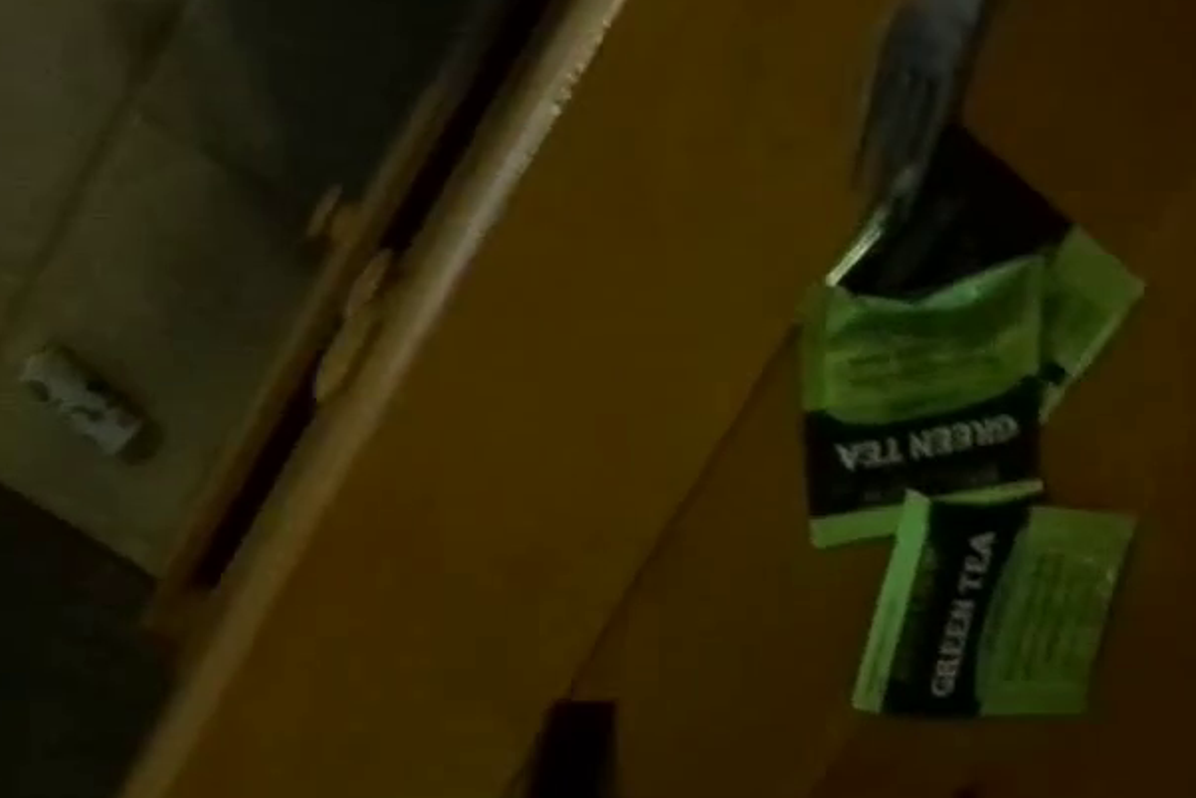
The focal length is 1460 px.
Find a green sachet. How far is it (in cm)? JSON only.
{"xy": [999, 584], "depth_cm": 42.3}
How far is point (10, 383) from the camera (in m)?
1.14
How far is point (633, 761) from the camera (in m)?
0.42
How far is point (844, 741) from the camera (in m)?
0.43
